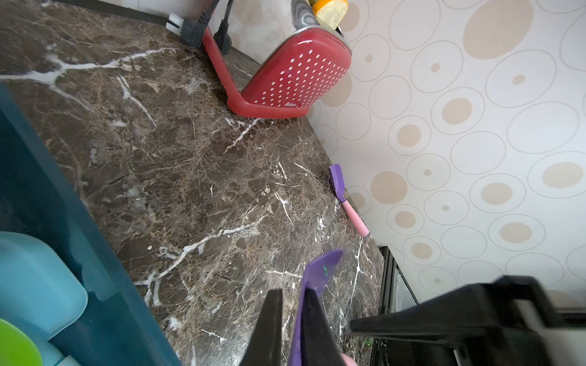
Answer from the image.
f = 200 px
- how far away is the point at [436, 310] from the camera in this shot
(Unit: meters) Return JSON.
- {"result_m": 0.120}
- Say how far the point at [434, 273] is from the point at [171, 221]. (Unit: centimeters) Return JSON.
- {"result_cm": 79.1}
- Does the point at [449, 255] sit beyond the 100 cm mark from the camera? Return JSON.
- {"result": false}
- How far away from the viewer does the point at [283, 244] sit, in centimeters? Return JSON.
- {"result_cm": 35.9}
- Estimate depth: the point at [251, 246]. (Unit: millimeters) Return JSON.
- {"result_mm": 310}
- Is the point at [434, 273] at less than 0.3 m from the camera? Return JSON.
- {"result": false}
